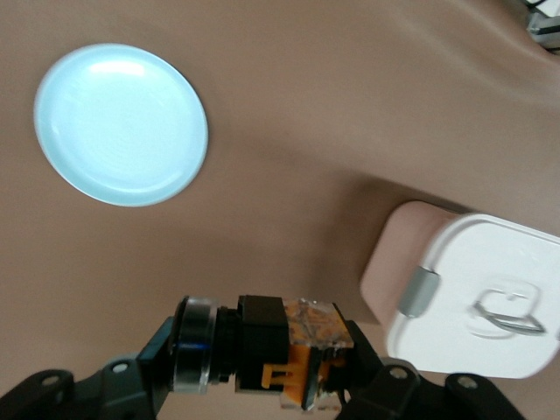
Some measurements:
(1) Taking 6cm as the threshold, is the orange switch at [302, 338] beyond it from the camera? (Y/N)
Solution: Y
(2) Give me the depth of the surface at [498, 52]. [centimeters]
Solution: approximately 51.0cm
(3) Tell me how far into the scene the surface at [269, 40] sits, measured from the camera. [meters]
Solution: approximately 0.421m
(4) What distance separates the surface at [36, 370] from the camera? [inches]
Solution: approximately 19.1in
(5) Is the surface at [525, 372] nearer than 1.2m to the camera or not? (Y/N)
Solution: Y
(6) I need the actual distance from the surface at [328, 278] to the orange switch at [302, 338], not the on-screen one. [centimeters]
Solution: approximately 45.7cm
